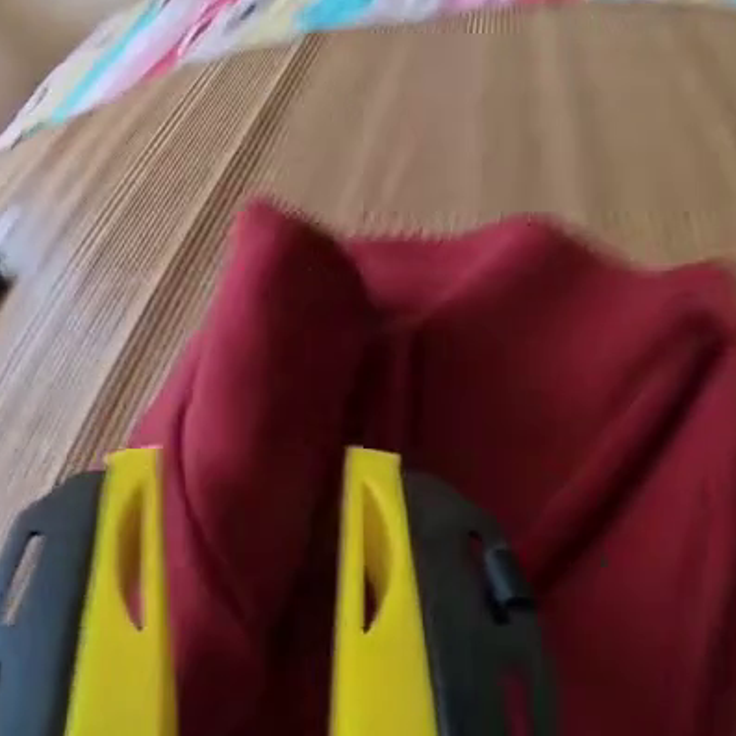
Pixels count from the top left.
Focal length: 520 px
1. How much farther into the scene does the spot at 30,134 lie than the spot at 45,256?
375 mm
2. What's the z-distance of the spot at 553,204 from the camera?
336 mm
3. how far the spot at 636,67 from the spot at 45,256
630 mm
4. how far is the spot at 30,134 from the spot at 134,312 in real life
835 mm
